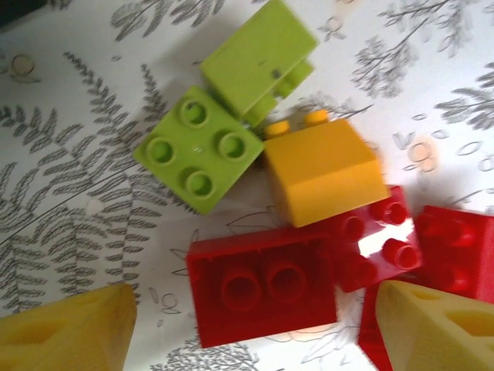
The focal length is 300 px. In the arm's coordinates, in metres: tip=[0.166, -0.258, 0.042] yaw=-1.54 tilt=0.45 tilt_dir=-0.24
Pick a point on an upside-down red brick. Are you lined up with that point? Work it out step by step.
Upside-down red brick: at (262, 286)
Where the gripper would land: (252, 287)
Gap right in the image ≈ 0.004 m
Gap up in the image ≈ -0.001 m
Image right, in the arm's axes = (cos(yaw), sin(yaw)) = (cos(-1.54), sin(-1.54)) = (0.031, -1.000)
Image up, in the arm's axes = (-sin(yaw), cos(yaw)) = (1.000, 0.031)
Move = gap right × image right + gap up × image up = 0.004 × (0.031, -1.000) + (-0.001) × (1.000, 0.031) = (-0.001, -0.004) m
Target = tip + move = (0.166, -0.258) + (-0.001, -0.004) = (0.165, -0.262) m
Length of the move = √((-0.001)² + (-0.004)²) = 0.004 m
Lined up (within 0.02 m)? 0.004 < 0.02, so yes
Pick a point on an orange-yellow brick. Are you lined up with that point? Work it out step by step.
Orange-yellow brick: at (325, 170)
Where the gripper would land: (252, 287)
Gap right in the image ≈ 0.022 m
Gap up in the image ≈ 0.038 m
Image right, in the arm's axes = (cos(yaw), sin(yaw)) = (cos(-1.54), sin(-1.54)) = (0.031, -1.000)
Image up, in the arm's axes = (-sin(yaw), cos(yaw)) = (1.000, 0.031)
Move = gap right × image right + gap up × image up = 0.022 × (0.031, -1.000) + 0.038 × (1.000, 0.031) = (0.039, -0.021) m
Target = tip + move = (0.166, -0.258) + (0.039, -0.021) = (0.205, -0.279) m
Length of the move = √(0.039² + (-0.021)²) = 0.044 m
Lined up (within 0.02 m)? 0.044 ≥ 0.02, so no
